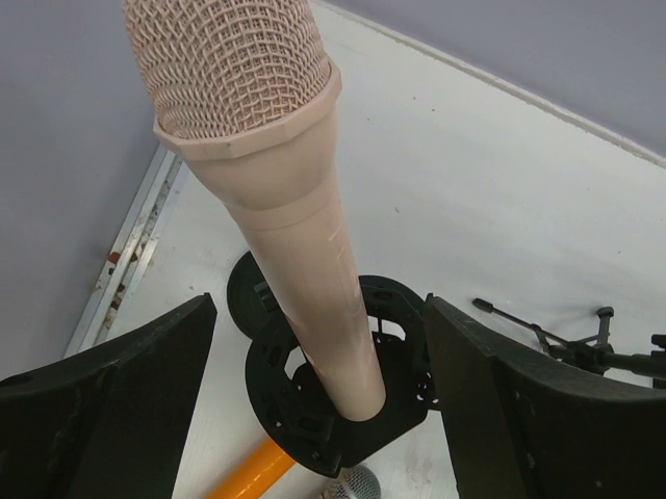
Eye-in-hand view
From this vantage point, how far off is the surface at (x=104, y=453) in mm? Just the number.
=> 80
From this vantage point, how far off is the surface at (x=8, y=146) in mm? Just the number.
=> 239
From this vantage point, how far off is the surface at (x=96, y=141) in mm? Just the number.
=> 328
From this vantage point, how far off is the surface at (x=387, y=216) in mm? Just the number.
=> 461
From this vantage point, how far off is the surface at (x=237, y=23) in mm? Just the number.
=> 79
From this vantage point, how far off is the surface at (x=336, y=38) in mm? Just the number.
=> 478
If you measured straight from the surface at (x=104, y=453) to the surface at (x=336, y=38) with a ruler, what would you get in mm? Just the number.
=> 497
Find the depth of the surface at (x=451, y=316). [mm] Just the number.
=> 119
